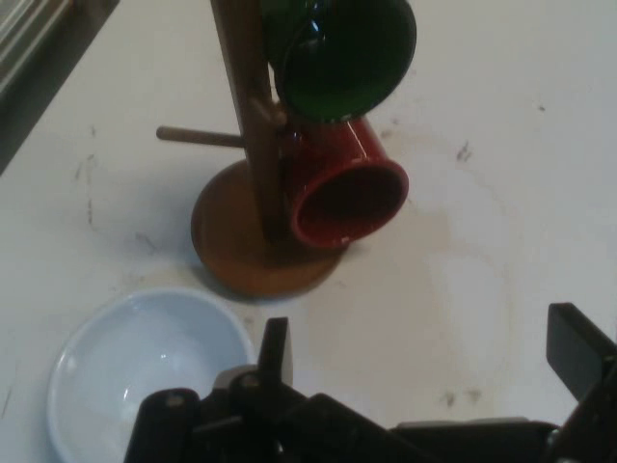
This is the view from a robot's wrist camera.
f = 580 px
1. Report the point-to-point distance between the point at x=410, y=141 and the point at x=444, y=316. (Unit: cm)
19
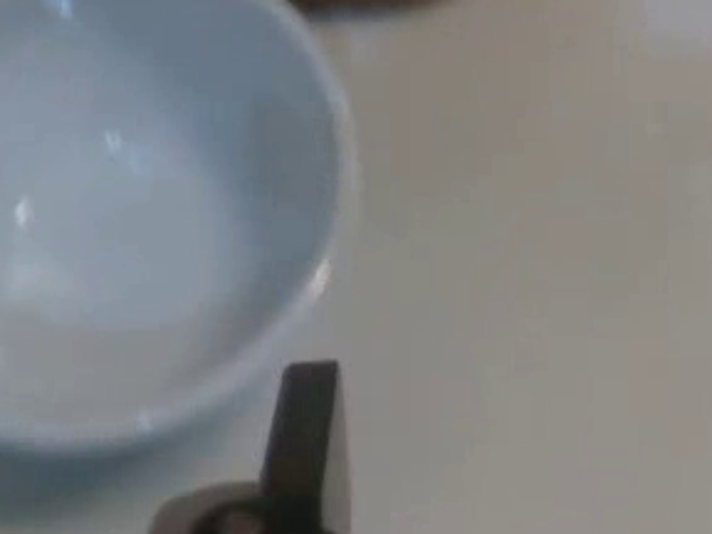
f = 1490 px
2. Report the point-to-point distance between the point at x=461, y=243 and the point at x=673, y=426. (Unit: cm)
9
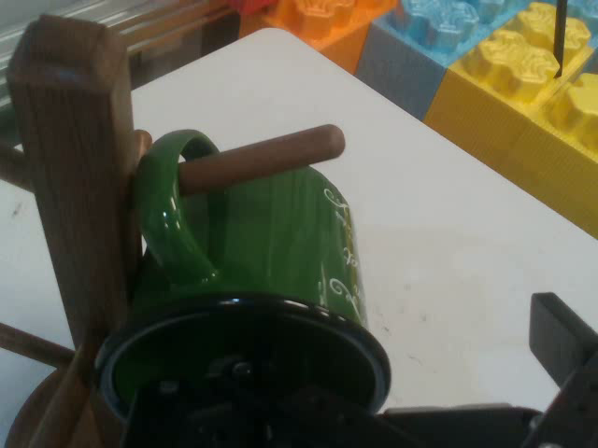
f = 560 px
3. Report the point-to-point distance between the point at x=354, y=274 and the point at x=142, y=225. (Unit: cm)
7
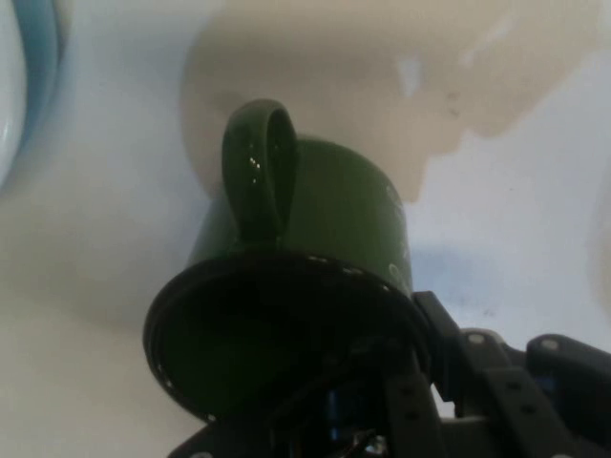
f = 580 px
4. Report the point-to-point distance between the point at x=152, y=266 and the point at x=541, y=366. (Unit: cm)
18
